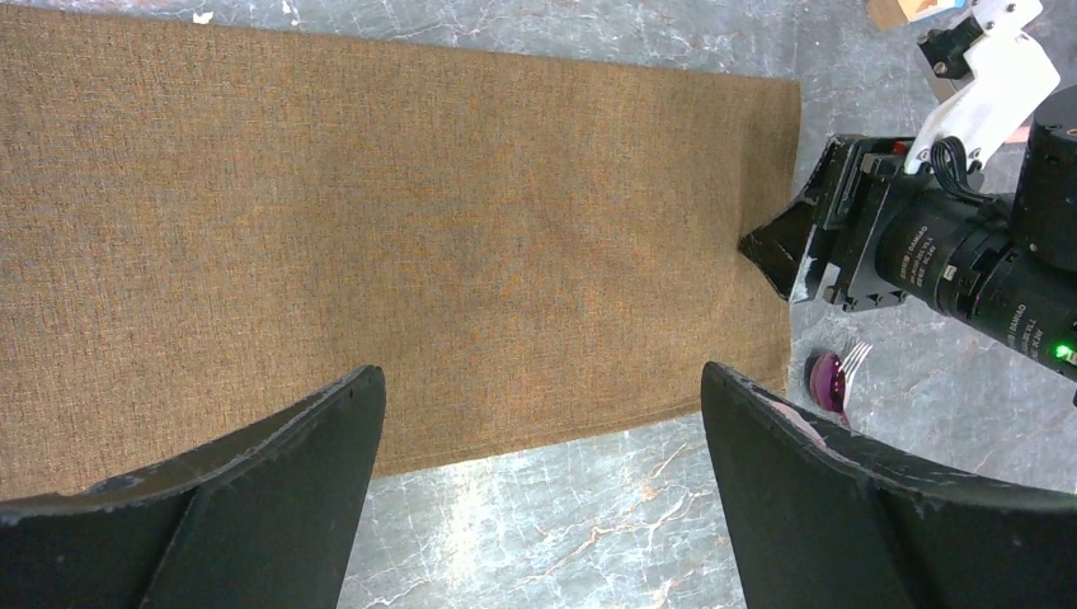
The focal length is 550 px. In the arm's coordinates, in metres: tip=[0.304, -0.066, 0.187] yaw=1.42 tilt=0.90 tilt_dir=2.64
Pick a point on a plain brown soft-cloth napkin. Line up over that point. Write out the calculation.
Plain brown soft-cloth napkin: at (304, 206)
Where the gripper would land: (418, 324)
Gap right in the picture ≈ -0.057 m
Gap up in the picture ≈ 0.064 m
Picture right, in the arm's axes = (cos(yaw), sin(yaw)) = (cos(1.42), sin(1.42)) = (0.150, 0.989)
Picture up, in the arm's axes = (-sin(yaw), cos(yaw)) = (-0.989, 0.150)
Move = gap right × picture right + gap up × picture up = -0.057 × (0.150, 0.989) + 0.064 × (-0.989, 0.150) = (-0.072, -0.047) m
New position = tip + move = (0.304, -0.066) + (-0.072, -0.047) = (0.232, -0.113) m
Length of the move = √((-0.072)² + (-0.047)²) = 0.086 m
Lined up already (within 0.02 m)? 0.086 ≥ 0.02, so no
